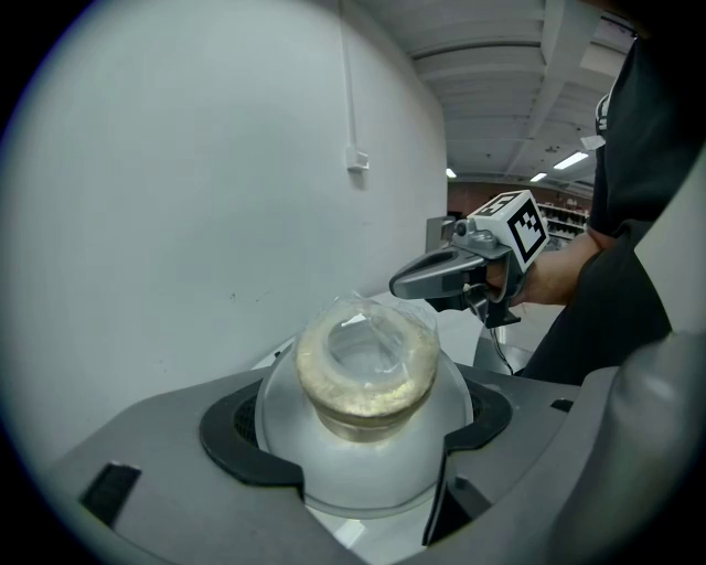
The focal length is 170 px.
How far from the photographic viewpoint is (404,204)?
992 mm

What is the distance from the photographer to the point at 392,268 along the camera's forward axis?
1.03 meters

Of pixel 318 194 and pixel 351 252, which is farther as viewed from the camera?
pixel 351 252

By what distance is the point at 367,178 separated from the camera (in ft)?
2.21

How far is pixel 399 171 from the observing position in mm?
877

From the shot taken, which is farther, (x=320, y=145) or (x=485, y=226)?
(x=320, y=145)

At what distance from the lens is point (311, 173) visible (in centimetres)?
46.3

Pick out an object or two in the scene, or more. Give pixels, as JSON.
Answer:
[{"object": "small container", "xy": [365, 371]}]

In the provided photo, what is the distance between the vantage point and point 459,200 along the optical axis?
470.8 centimetres

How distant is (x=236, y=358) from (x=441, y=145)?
2.62 m

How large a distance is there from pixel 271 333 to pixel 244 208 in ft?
1.20

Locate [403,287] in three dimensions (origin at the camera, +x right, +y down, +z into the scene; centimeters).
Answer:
(5.4, 0.6, 18.4)

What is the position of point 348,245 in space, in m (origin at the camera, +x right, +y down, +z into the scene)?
(-0.028, -0.150, 0.663)

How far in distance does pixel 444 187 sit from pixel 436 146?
56.1 centimetres

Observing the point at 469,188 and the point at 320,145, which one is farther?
the point at 469,188

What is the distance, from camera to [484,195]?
13.992 feet

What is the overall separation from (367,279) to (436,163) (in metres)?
1.58

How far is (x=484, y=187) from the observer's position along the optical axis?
4172 mm
